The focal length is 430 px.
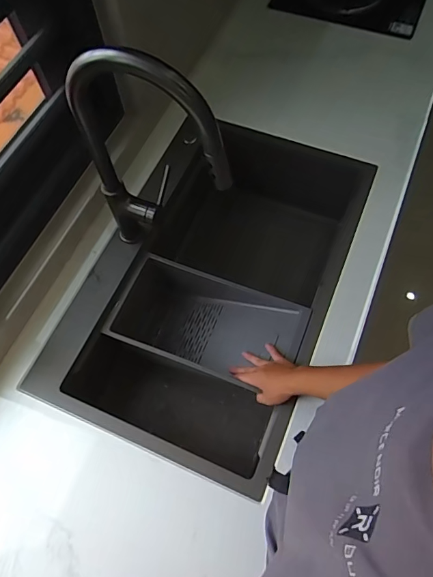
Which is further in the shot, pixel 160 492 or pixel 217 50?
pixel 217 50

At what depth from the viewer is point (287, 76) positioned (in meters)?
1.396

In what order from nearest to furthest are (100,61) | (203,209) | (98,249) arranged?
1. (100,61)
2. (98,249)
3. (203,209)

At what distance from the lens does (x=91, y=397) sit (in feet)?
3.126

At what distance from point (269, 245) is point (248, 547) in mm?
705

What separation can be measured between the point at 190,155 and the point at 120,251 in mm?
333

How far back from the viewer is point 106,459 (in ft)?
2.384

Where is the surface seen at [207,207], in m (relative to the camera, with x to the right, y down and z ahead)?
(-0.022, -0.205, 1.076)

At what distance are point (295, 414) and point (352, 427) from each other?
289 mm

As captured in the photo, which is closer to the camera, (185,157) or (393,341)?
(185,157)

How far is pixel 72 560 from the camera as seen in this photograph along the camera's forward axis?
658mm

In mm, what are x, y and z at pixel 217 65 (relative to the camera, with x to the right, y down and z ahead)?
(3, -703, 1338)

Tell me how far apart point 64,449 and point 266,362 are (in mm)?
390

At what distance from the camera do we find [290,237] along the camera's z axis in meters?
1.127

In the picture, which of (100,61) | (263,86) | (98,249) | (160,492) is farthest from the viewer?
(263,86)

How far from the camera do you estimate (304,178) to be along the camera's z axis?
1036 mm

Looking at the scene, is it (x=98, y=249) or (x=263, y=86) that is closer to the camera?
(x=98, y=249)

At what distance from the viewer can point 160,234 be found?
1067 millimetres

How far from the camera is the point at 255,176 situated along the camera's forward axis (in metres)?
1.035

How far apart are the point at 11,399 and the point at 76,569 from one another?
0.301 meters

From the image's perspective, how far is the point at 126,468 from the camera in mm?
719

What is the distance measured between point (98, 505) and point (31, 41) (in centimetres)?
79.6

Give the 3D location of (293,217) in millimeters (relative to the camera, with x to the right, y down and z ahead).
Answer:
(207, -191, 1149)
